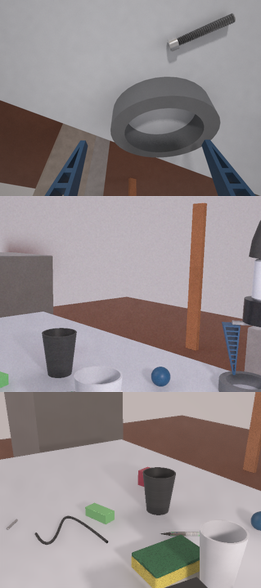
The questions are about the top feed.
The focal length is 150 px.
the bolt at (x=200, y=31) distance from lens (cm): 9
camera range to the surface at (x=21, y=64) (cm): 12
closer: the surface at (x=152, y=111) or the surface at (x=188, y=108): surface at (x=188, y=108)
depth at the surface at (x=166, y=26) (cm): 10
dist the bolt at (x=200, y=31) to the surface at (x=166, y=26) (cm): 2
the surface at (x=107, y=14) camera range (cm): 9
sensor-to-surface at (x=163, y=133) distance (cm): 19
